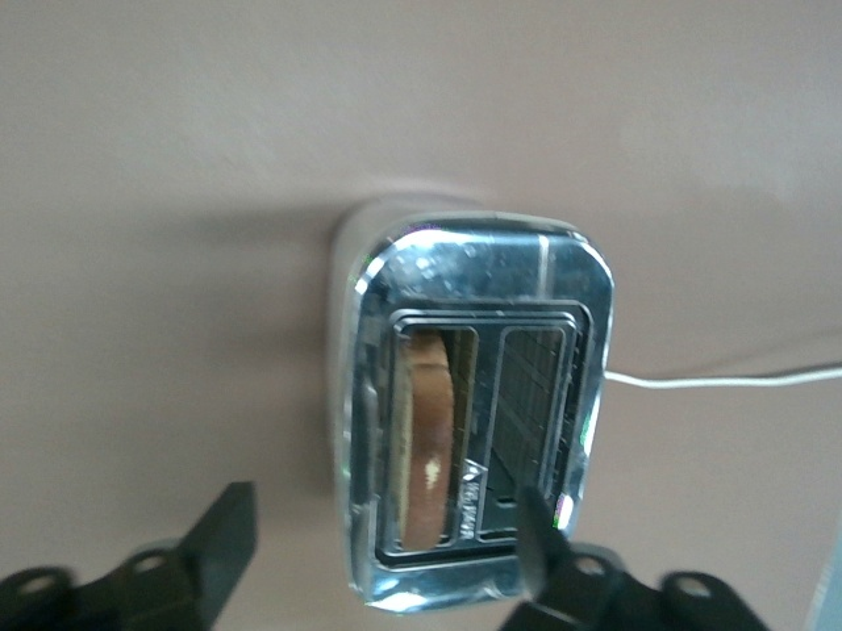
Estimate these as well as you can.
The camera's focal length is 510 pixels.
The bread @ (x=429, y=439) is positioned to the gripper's right.
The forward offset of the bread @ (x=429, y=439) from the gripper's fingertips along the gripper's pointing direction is 2.9 inches.
